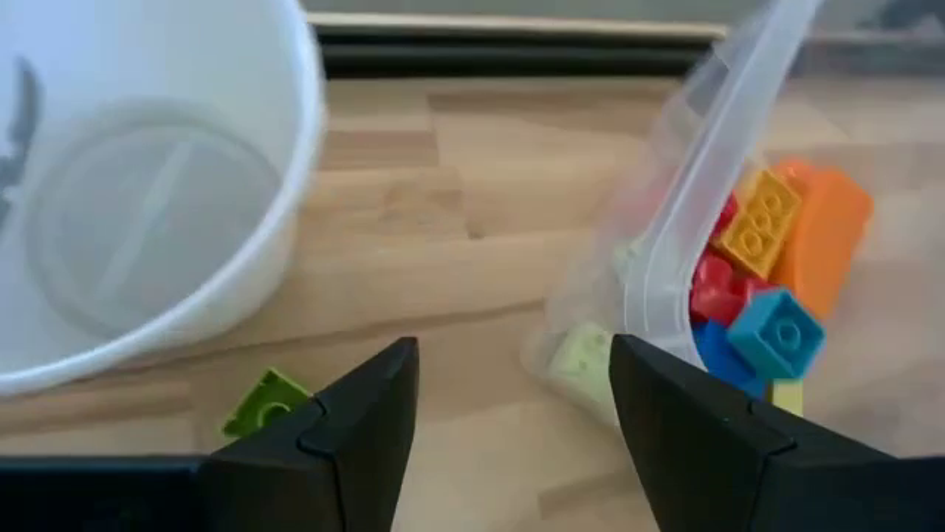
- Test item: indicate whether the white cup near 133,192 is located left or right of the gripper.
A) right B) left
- B)
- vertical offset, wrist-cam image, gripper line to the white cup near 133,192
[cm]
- Up: 1.4 cm.
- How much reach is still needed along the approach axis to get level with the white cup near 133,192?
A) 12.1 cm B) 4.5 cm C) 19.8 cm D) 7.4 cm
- A)
